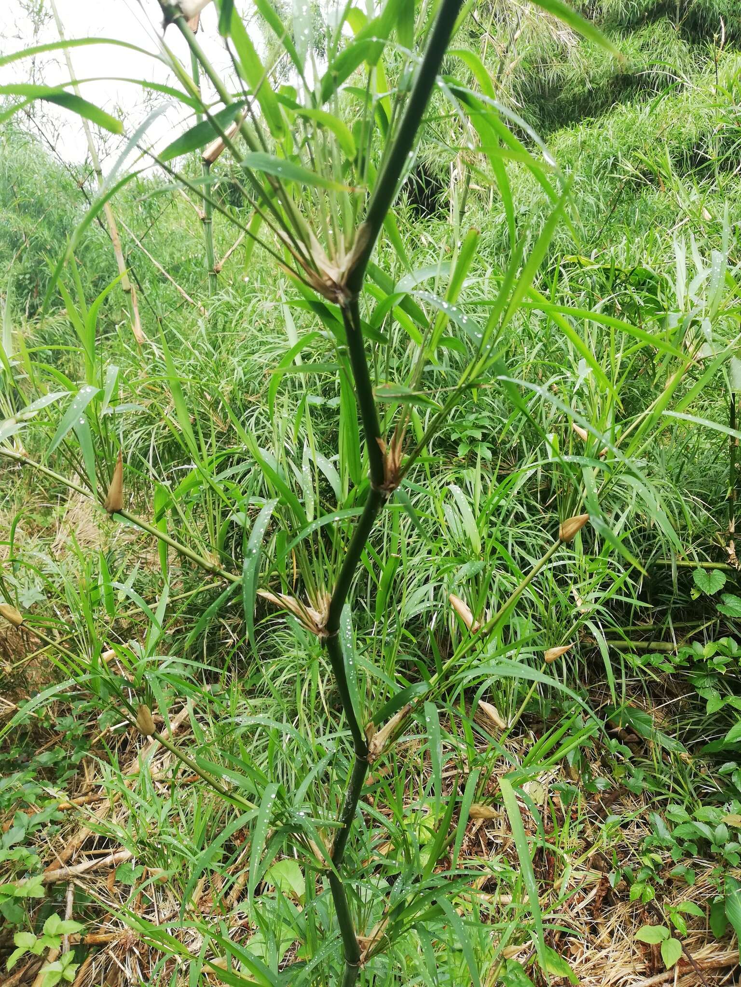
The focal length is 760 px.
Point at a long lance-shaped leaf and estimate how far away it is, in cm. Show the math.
Location: (254, 568)
Endpoints: (252, 647), (268, 501)
Size in pixels = √((268 − 252)² + (647 − 501)²) = 147 px
Physical size ≈ 11.8 cm
Distance from the camera = focal length × physical size / size in pixels = 760 × 11.8 / 147 = 61.0 cm
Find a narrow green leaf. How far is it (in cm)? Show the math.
Location: (525, 865)
Endpoints: (505, 778), (546, 967)
Size in pixels = √((546 − 505)² + (967 − 778)²) = 193 px
Physical size ≈ 19.0 cm
Distance from the camera = focal length × physical size / size in pixels = 760 × 19.0 / 193 = 74.8 cm
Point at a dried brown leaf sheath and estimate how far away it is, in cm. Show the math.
Location: (116, 488)
Endpoints: (112, 513), (119, 449)
Size in pixels = √((119 − 112)² + (513 − 449)²) = 64 px
Physical size ≈ 6.0 cm
Distance from the camera = focal length × physical size / size in pixels = 760 × 6.0 / 64 = 71.2 cm
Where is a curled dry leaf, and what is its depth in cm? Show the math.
Location: (301, 610)
Endpoints: (258, 589), (326, 622)
Size in pixels = √((326 − 258)² + (622 − 589)²) = 76 px
Physical size ≈ 6.2 cm
Distance from the camera = focal length × physical size / size in pixels = 760 × 6.2 / 76 = 62.0 cm
